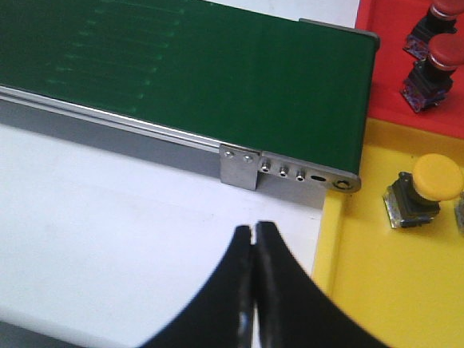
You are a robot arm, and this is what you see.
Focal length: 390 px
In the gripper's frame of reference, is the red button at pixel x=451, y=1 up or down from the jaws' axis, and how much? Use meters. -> 0.069 m up
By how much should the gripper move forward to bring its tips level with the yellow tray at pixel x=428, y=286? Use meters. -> approx. 0.168 m
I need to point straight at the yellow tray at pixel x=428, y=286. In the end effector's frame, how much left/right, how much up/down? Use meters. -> 0.139 m to the right / 0.150 m down
